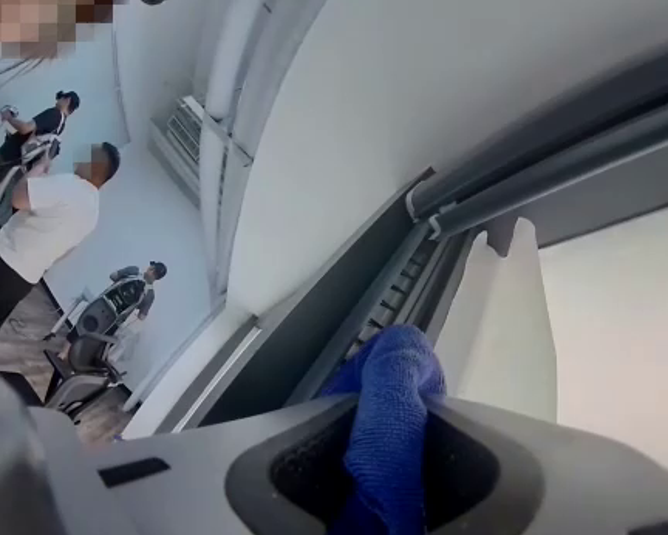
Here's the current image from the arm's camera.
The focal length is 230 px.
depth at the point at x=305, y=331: 6 in
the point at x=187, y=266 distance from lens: 120 in
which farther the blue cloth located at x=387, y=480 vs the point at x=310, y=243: the point at x=310, y=243
